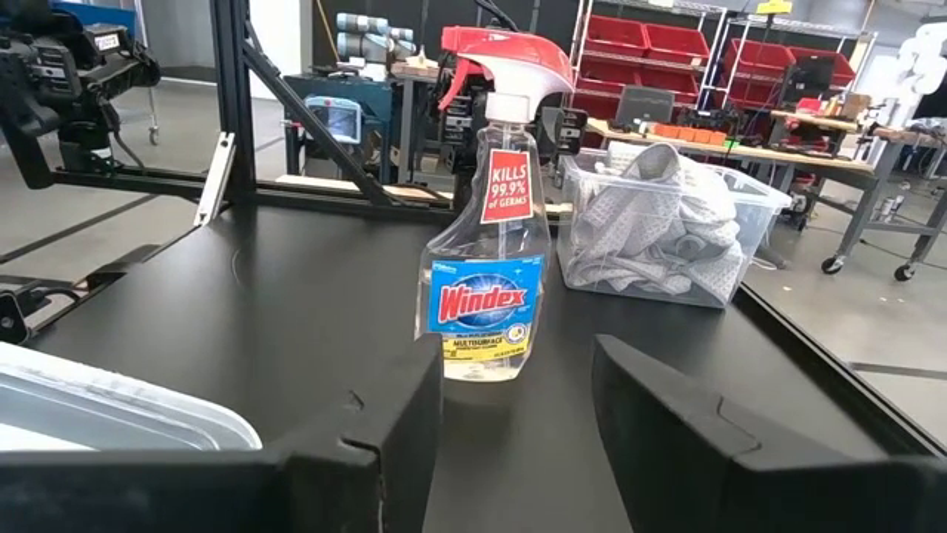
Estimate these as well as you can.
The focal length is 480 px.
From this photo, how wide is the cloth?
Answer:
18.6 centimetres
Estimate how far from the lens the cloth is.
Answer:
55.5 centimetres
